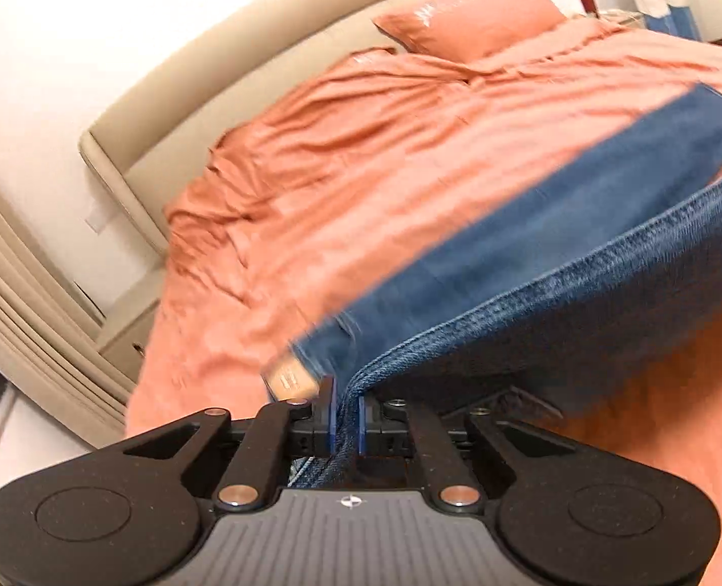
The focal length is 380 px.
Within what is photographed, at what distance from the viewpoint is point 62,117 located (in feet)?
3.489

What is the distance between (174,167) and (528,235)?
1264mm

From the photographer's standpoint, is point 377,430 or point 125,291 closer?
point 377,430

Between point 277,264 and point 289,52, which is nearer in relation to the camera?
point 277,264

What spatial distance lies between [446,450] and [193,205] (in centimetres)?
110.4

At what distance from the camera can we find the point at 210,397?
474 mm

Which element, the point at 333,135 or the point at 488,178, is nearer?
the point at 488,178

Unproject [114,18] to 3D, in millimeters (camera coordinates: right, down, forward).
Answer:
(-930, -1071, 927)

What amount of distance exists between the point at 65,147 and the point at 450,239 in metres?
1.586

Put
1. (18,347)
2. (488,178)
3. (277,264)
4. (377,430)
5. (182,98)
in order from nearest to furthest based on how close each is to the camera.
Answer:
(377,430), (488,178), (277,264), (18,347), (182,98)

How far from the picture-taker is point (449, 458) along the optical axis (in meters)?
0.074

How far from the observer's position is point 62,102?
1030mm

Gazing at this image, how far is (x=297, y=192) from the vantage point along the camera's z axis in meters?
0.846

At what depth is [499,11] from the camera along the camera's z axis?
94.1cm

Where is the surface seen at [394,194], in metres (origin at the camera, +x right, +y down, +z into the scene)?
(0.058, -0.167, 0.629)

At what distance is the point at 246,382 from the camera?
18.02 inches

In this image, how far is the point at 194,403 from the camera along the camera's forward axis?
48.0 cm

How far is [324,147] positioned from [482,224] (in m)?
0.577

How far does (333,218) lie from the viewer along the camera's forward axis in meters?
0.683

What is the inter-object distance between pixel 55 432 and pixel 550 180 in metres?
1.567

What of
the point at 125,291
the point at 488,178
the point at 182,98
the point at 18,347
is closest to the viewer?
the point at 488,178

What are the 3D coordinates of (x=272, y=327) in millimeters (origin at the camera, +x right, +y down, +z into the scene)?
(-120, 46, 503)

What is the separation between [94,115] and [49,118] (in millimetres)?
235
